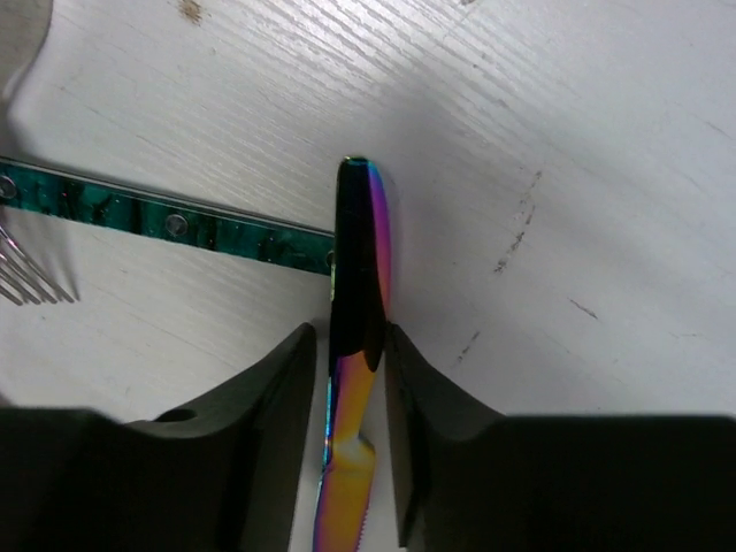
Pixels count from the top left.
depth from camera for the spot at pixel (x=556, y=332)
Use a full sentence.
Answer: The camera sees the spot at pixel (x=556, y=332) at a depth of 14.5 centimeters.
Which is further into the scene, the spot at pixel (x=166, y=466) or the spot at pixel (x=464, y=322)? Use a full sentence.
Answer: Of the spot at pixel (x=166, y=466) and the spot at pixel (x=464, y=322), the one sitting further away is the spot at pixel (x=464, y=322).
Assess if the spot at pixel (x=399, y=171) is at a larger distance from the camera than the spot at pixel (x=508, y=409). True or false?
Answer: False
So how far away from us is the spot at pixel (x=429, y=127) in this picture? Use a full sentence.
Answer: Measured from the camera, the spot at pixel (x=429, y=127) is 12.5 centimeters away.
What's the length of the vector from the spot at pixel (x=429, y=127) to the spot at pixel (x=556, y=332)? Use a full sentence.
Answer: Measured in 3D, the distance from the spot at pixel (x=429, y=127) to the spot at pixel (x=556, y=332) is 7.7 centimeters.
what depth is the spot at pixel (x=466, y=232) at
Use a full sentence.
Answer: Looking through the camera, the spot at pixel (x=466, y=232) is about 13.5 centimeters away.
